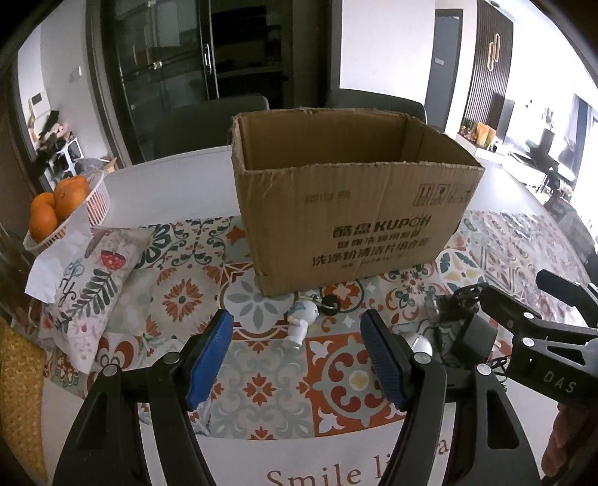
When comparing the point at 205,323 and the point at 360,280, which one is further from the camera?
the point at 360,280

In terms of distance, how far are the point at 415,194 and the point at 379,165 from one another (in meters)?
0.050

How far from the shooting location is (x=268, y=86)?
2417 mm

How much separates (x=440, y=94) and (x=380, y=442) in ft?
12.372

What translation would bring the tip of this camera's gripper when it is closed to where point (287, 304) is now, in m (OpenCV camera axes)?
(-0.009, 0.019, 0.110)

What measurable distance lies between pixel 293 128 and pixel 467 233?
1.060ft

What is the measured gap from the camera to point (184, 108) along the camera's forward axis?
0.503 meters

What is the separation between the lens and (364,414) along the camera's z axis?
16.4cm

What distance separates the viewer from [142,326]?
8.56 inches

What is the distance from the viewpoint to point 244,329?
22.2 cm

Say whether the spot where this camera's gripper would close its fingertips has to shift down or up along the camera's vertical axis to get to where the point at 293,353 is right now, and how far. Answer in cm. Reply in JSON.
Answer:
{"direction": "down", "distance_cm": 6.0}

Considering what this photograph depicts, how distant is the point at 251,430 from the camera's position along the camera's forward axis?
156 millimetres

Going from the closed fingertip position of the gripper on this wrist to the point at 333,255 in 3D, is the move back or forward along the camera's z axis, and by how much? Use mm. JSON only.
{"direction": "forward", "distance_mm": 77}

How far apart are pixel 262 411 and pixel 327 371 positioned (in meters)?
0.071

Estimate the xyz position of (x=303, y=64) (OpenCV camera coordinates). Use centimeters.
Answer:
(4.7, -121.1, 109.4)

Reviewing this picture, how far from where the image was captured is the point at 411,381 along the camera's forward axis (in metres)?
0.064

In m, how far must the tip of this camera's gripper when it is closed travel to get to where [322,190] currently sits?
0.081

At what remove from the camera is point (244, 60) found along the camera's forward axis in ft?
6.951

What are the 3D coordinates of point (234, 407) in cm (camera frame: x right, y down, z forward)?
(-5.6, 13.9, 17.0)

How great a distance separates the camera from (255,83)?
2369mm

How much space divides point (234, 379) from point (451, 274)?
0.293m

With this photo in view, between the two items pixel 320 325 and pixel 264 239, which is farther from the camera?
pixel 320 325

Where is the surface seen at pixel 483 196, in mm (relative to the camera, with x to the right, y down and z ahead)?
(442, -136, 396)

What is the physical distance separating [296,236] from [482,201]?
47.9cm

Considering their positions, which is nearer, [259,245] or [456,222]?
[259,245]

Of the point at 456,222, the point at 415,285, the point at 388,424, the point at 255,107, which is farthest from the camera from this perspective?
the point at 255,107

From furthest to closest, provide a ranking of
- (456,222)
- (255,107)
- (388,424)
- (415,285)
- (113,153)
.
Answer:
(113,153) > (255,107) > (415,285) > (456,222) > (388,424)
